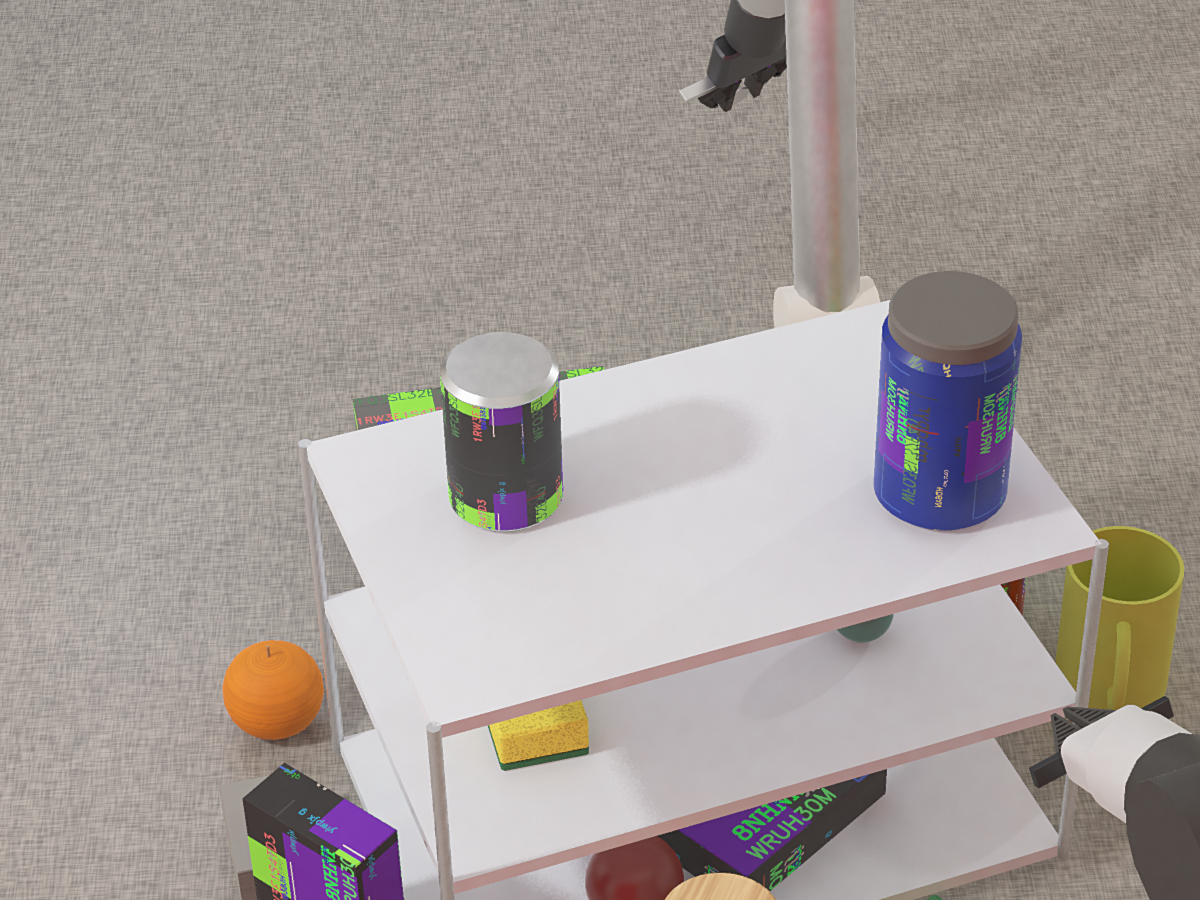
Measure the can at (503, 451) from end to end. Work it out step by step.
True size ≈ 12.6 cm
Edges: (497, 332), (508, 531)
Apparent size = √((508 − 497)² + (531 − 332)²) = 199 px
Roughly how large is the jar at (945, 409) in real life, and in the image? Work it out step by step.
True size ≈ 16.4 cm
Edges: (937, 529), (956, 271)
Apparent size = √((956 − 937)² + (529 − 271)²) = 259 px
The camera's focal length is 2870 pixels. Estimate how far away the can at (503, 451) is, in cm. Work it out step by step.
Depth = focal length × true size ÷ apparent size = 2870 × 12.6 ÷ 199 = 181.7 cm
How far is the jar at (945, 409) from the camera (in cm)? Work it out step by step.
Depth = focal length × true size ÷ apparent size = 2870 × 16.4 ÷ 259 = 181.7 cm
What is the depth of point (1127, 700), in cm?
208.5
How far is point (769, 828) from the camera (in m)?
1.956
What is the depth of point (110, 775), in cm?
207.2
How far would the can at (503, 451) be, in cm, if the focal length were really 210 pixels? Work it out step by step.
Depth = focal length × true size ÷ apparent size = 210 × 12.6 ÷ 199 = 13.3 cm
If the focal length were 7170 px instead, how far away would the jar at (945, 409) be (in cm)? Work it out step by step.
Depth = focal length × true size ÷ apparent size = 7170 × 16.4 ÷ 259 = 454.0 cm
